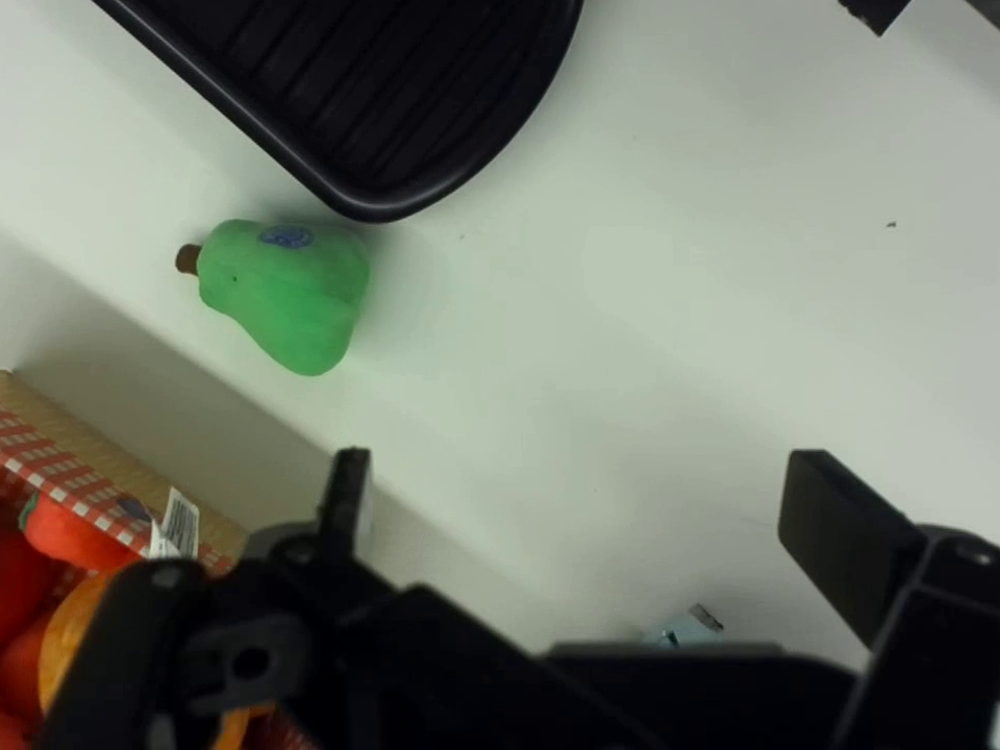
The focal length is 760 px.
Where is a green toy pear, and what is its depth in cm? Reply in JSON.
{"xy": [286, 291], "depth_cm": 32.9}
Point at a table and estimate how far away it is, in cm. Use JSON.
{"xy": [694, 344], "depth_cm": 37.6}
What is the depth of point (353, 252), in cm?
34.4
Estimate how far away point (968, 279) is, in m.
0.359
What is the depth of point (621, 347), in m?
0.379
